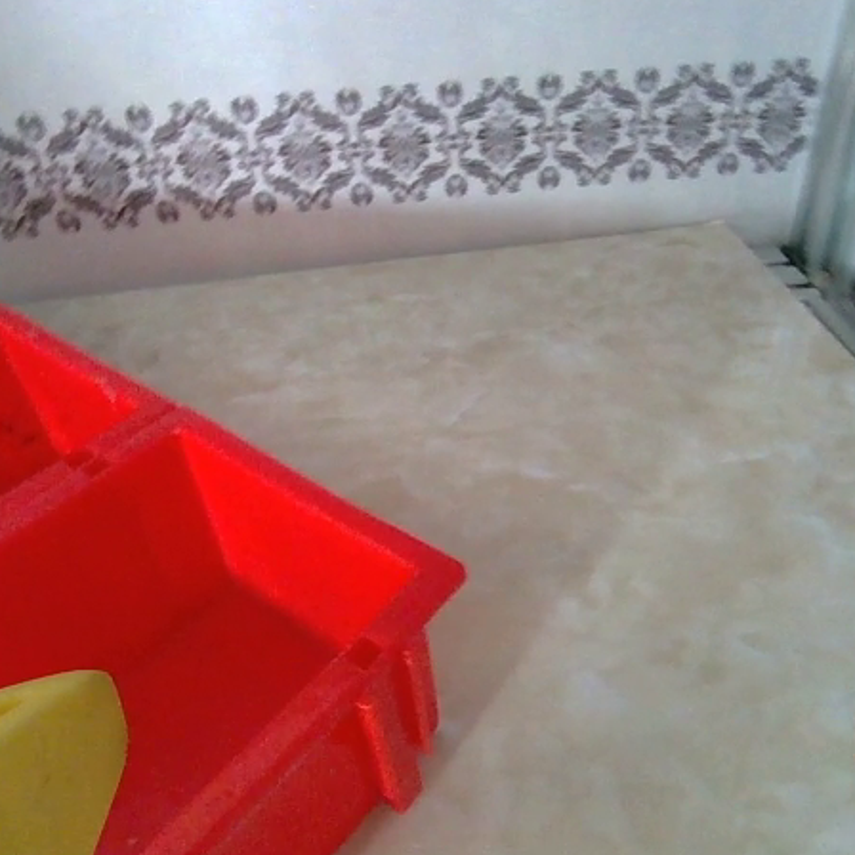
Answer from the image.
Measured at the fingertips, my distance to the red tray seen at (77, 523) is 7 inches.
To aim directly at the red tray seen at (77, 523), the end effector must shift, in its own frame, down.
